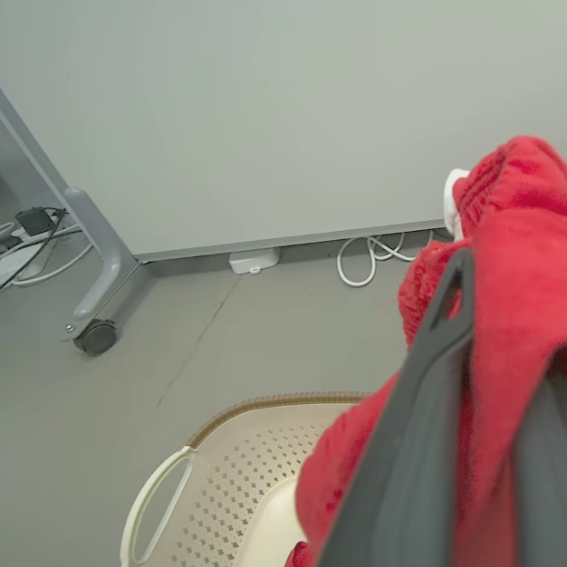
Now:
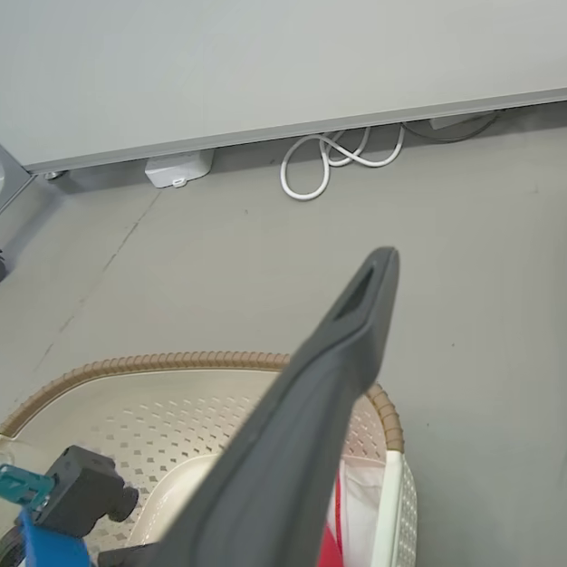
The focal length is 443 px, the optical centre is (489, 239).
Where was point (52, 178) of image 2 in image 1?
[145, 264]
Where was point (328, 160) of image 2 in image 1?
[374, 255]
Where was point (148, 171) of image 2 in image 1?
[232, 261]
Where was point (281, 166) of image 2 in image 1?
[336, 259]
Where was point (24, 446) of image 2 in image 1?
[200, 456]
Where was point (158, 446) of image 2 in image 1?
[269, 467]
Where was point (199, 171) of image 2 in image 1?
[271, 262]
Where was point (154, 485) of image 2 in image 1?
[261, 497]
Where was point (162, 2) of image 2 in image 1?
[272, 148]
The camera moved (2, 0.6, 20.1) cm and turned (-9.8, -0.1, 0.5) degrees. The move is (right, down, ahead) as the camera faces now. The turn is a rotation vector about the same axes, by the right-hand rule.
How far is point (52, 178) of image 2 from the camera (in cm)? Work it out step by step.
In image 1: (145, 264)
Lens distortion: too large to triangulate
Depth ≈ 77.0 cm
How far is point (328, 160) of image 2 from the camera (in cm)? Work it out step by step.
In image 1: (374, 255)
Lens distortion: small
With the camera's turn undone = (374, 255) rotated by (9.8, 0.1, -0.5) degrees = (374, 180)
Shift in x = 374 - 328 = 46 px
Pixels from centre = 374 - 489 = -115 px
Depth = (focal length * move right - pixels from centre * move ahead) / shift = (443 * 2 - (-115) * 20.1) / 46 = (886 - (-2311.5)) / 46 = 3197.5 / 46 = 69.5 cm
